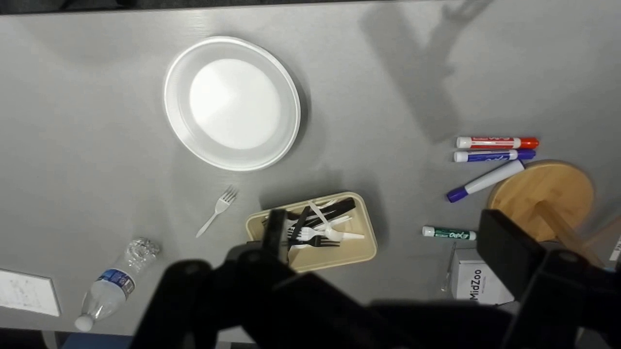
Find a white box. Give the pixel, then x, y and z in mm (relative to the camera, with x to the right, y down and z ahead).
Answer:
[480, 281], at (319, 203, 676)

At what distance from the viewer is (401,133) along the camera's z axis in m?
0.590

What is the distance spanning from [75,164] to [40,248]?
0.276m

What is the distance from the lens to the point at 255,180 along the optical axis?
65.5 centimetres

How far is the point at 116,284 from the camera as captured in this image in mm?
646

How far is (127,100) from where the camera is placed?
1.970 ft

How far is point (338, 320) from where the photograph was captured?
0.269 ft

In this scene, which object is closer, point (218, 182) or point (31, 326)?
point (218, 182)

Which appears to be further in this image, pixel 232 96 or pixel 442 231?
pixel 442 231

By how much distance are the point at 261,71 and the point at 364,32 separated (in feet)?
0.547

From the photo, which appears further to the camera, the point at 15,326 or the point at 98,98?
the point at 15,326

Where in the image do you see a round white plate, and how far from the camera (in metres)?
(234,103), 0.586 metres

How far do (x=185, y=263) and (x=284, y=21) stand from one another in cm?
48.7

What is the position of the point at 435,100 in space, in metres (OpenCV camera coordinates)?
(0.194, -0.119, 0.560)

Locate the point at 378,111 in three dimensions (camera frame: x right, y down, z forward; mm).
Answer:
(107, -103, 576)

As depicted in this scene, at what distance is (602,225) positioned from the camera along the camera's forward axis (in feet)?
2.107

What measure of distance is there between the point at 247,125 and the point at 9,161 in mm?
481

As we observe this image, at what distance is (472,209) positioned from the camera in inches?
25.54

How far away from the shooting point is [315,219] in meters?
0.664
